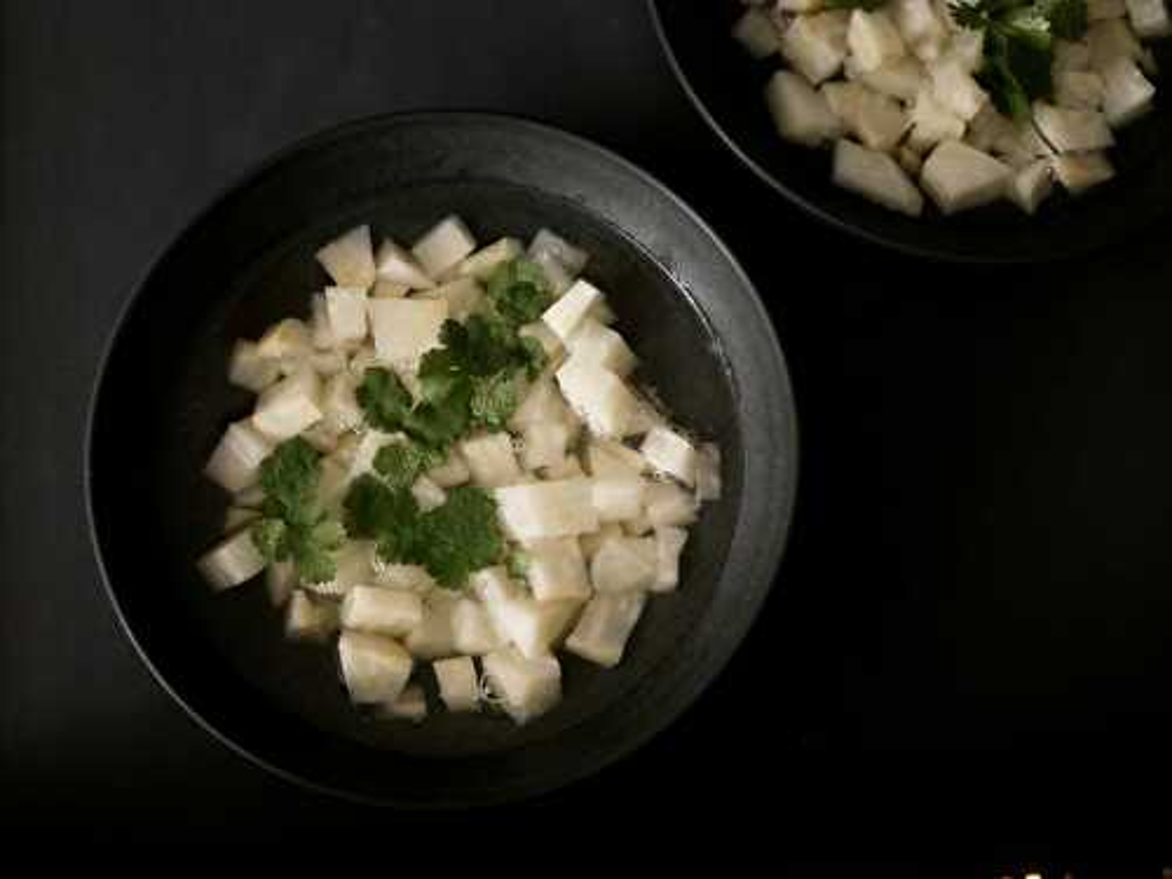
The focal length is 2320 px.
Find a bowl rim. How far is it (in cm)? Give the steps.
Pixel: (230, 193)
Edges: (83, 446), (800, 453)
Size in pixels = √((800 - 83)² + (453 - 446)²) = 717 px
True size ≈ 18.8 cm
Depth = focal length · true size / size in pixels = 2320 · 18.8 / 717 = 60.8 cm
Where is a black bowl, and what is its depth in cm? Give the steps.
Pixel: (277, 282)
Edges: (116, 605), (748, 289)
Size in pixels = √((748 - 116)² + (605 - 289)²) = 707 px
True size ≈ 18.8 cm
Depth = focal length · true size / size in pixels = 2320 · 18.8 / 707 = 61.7 cm
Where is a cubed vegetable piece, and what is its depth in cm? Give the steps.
Pixel: (547, 509)
Edges: (498, 509), (594, 509)
Size in pixels = 594 - 498 = 96 px
True size ≈ 2.5 cm
Depth = focal length · true size / size in pixels = 2320 · 2.5 / 96 = 60.4 cm
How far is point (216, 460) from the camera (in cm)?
62.1
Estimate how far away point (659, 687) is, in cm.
60.4
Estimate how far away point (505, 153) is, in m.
0.620
